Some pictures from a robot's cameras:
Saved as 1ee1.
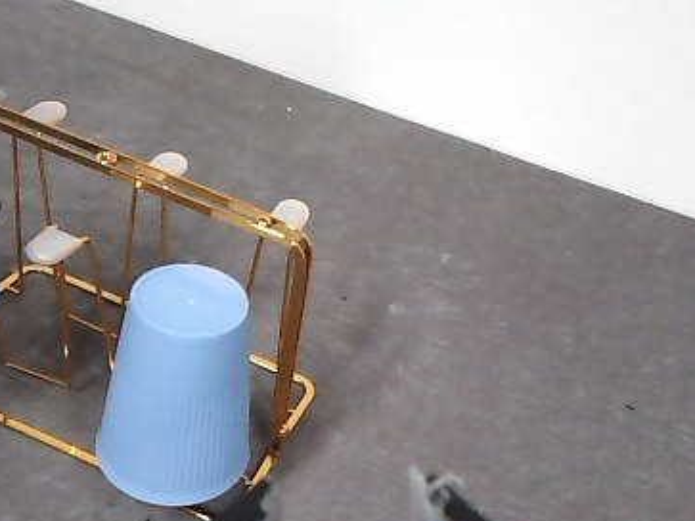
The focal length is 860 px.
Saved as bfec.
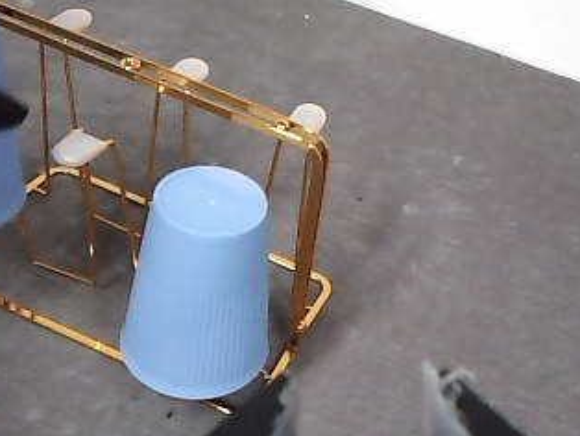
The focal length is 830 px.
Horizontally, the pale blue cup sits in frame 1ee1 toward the left.
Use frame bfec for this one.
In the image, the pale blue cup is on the left.
